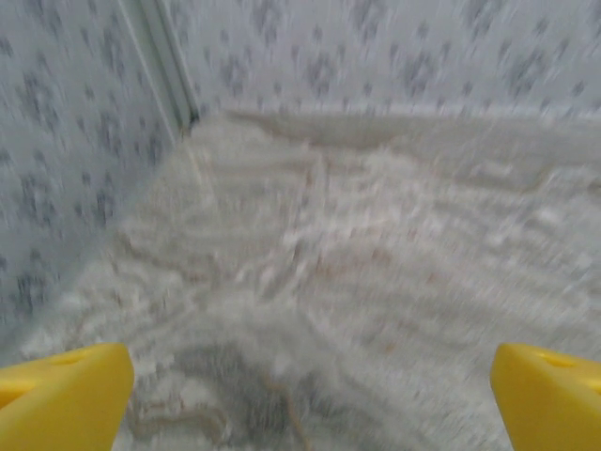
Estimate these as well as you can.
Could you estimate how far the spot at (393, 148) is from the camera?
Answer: about 37.9 cm
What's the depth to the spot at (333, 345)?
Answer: about 22.9 cm
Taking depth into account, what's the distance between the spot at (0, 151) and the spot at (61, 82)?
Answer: about 9.0 cm
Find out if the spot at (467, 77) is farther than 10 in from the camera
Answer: yes
